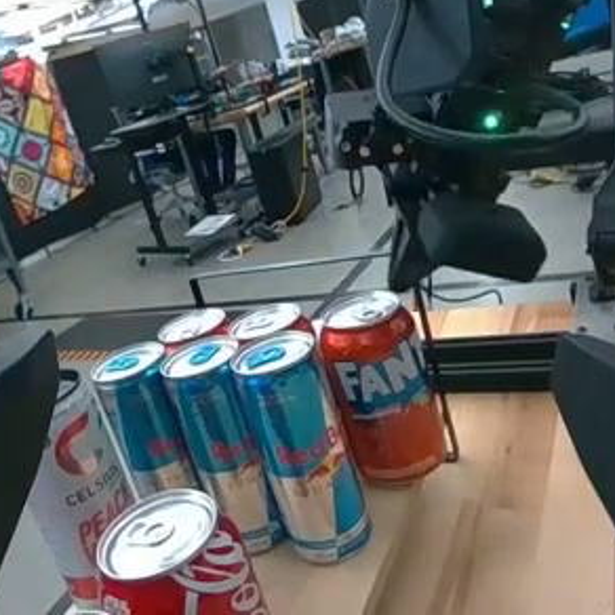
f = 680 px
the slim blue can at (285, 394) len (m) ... 0.143
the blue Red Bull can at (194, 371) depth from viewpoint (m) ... 0.412
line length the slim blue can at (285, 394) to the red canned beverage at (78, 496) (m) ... 0.130
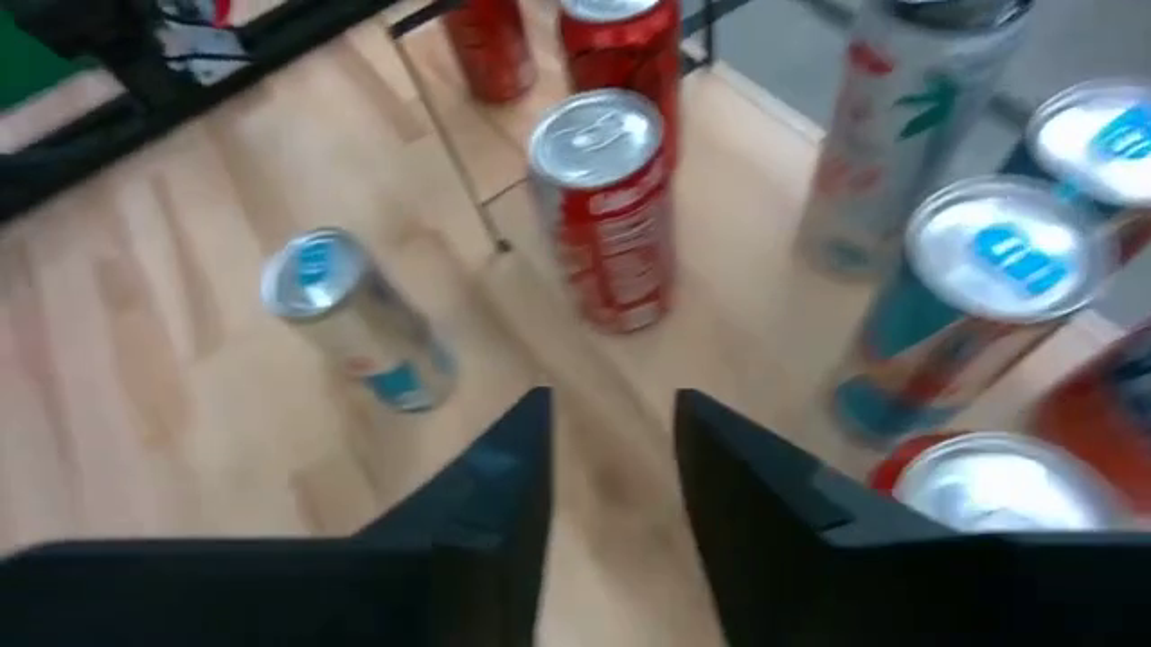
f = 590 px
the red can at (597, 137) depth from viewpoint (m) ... 0.240
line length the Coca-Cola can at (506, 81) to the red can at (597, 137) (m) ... 0.283
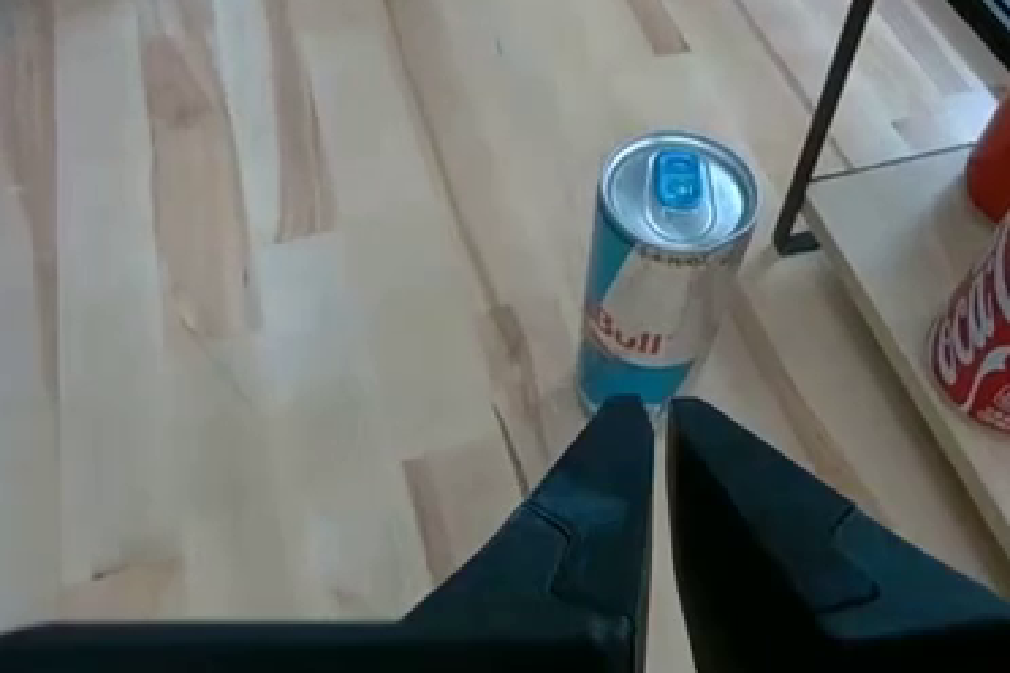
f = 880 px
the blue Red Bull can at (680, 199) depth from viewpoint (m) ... 0.283
